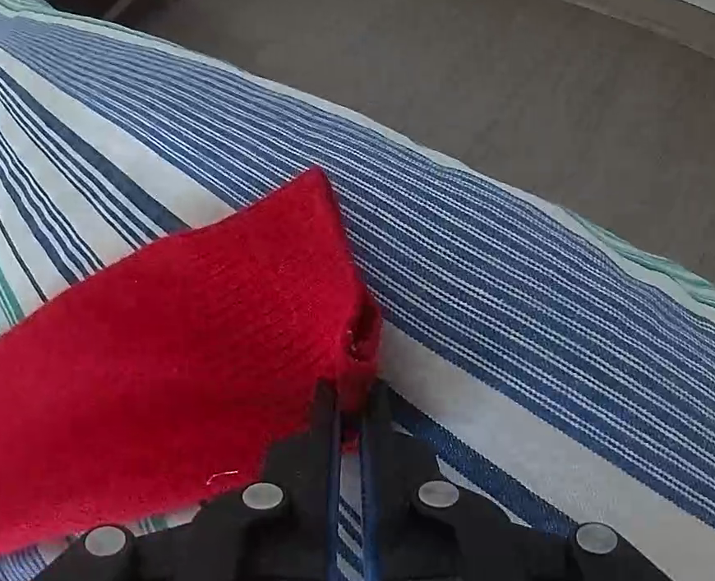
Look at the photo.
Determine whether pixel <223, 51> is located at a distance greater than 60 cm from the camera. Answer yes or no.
Yes.
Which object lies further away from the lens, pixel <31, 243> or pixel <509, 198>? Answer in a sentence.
Of pixel <31, 243> and pixel <509, 198>, the more remote from the camera is pixel <31, 243>.
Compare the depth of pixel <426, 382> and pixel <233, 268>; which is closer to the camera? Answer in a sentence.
Pixel <426, 382> and pixel <233, 268> differ in depth, and the closer of them is pixel <426, 382>.
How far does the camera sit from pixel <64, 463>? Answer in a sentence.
The distance between the lens and pixel <64, 463> is 13.2 cm.
